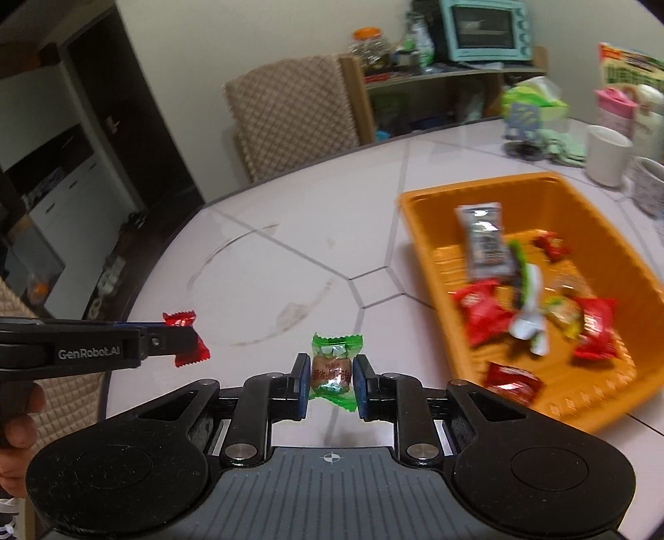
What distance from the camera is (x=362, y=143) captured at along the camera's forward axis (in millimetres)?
1119

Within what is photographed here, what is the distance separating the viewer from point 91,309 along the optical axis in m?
1.715

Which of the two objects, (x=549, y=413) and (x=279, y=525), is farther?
(x=549, y=413)

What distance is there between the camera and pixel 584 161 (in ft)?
1.240

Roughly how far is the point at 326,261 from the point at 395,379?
286 mm

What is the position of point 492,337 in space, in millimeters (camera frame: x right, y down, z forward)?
(142, 44, 245)

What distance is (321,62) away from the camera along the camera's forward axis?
906 millimetres

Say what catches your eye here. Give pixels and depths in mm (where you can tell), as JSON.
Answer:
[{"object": "orange bin", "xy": [419, 216]}, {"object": "grey bar", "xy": [483, 241], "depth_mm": 279}, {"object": "green wrapped candy", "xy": [334, 367], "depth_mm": 133}, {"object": "checked chair", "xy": [290, 111], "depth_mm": 1002}, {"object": "teal oven", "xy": [485, 29]}]

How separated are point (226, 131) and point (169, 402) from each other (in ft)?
4.611

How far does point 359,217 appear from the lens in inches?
16.56

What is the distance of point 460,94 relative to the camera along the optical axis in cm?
113.6

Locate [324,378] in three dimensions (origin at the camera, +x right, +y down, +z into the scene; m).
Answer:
(-0.003, 0.039, 0.130)

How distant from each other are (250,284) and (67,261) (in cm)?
216.3

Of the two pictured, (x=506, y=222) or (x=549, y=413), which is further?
(x=506, y=222)

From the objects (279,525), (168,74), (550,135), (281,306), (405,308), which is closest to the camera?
(279,525)

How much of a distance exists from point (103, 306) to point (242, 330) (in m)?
2.088

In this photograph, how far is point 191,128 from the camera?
1147mm

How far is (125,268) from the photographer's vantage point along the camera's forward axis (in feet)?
6.788
